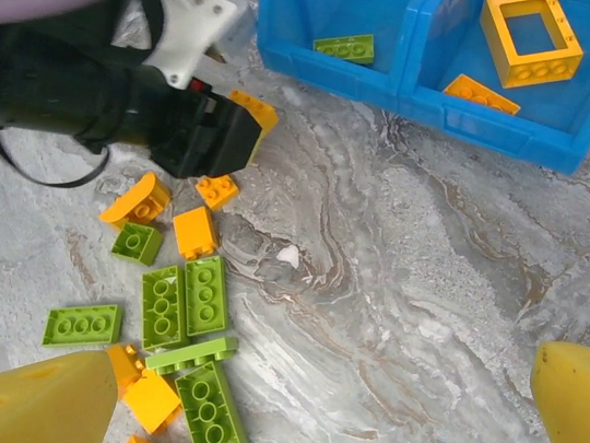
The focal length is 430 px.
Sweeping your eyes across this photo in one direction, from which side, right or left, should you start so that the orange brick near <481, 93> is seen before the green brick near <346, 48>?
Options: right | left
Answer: right
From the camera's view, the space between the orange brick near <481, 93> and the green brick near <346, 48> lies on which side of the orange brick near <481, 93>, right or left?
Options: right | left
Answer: left
